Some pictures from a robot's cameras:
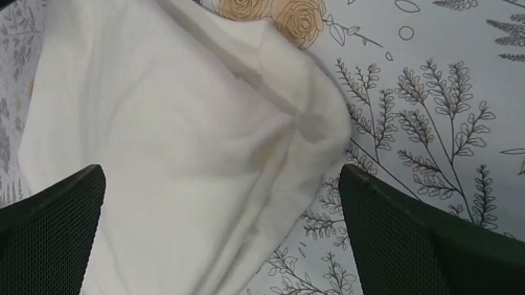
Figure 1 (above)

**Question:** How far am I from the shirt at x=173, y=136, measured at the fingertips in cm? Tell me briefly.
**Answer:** About 8.2 centimetres from the shirt at x=173, y=136.

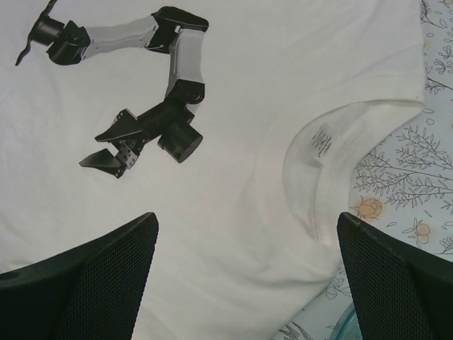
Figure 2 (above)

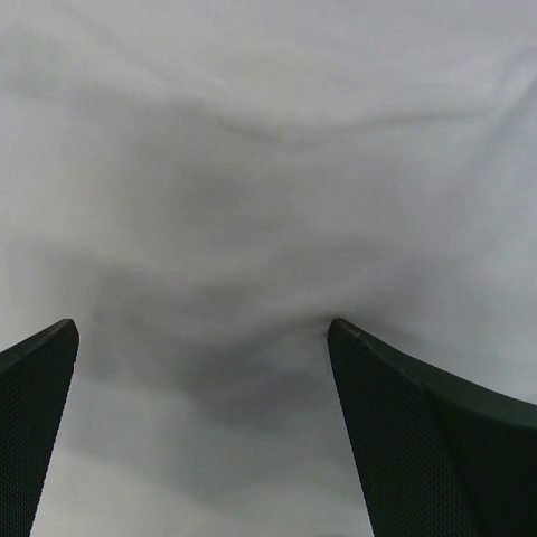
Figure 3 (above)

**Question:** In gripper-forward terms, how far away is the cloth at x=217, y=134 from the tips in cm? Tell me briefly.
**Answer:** 5.1 centimetres forward.

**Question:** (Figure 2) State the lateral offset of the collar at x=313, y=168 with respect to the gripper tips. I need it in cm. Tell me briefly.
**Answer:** For the collar at x=313, y=168: 6.0 centimetres right.

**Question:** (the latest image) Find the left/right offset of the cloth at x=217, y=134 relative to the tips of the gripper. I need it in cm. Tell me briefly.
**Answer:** Around 0.5 centimetres right.

